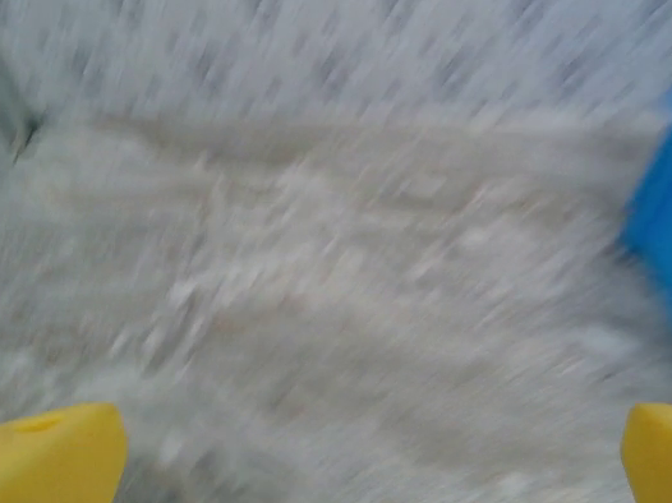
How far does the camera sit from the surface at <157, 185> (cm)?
41.7cm

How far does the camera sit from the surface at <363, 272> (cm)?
35.1cm

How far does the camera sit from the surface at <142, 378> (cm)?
29.9cm

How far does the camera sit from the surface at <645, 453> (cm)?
8.3cm

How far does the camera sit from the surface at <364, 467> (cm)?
26.1cm

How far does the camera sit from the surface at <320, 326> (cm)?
32.1cm

